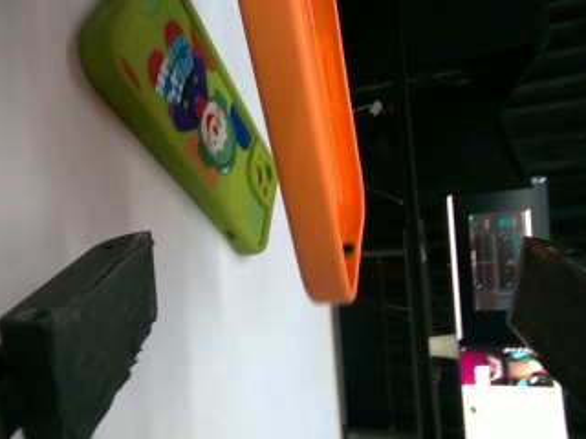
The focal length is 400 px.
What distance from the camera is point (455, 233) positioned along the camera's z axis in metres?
1.62

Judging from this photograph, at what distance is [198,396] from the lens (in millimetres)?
194

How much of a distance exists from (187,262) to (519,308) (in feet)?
0.48

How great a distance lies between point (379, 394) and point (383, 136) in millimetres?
1349

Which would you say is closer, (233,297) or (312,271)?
(312,271)

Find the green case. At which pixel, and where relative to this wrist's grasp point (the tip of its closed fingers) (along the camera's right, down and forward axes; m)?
(187, 110), offset (-0.057, -0.057, 0.071)

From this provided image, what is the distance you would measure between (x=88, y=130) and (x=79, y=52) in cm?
2.8

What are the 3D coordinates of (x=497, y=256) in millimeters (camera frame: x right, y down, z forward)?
(811, 149, 1574)

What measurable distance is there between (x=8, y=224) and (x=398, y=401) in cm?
227.3

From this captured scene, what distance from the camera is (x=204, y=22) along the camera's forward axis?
0.748 feet

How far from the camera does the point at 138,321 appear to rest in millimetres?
86

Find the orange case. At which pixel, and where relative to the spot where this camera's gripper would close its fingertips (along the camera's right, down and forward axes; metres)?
(314, 138), offset (-0.004, -0.024, -0.028)

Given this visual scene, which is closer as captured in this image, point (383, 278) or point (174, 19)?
point (174, 19)

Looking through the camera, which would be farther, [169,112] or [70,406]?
[169,112]

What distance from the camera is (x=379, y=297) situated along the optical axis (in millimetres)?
2047

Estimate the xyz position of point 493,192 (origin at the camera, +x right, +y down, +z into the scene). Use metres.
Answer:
(0.787, -0.104, 1.557)

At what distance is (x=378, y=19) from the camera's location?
1.26m

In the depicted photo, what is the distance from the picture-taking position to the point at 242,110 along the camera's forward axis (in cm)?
23.8

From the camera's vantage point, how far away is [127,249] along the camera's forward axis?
3.21 inches
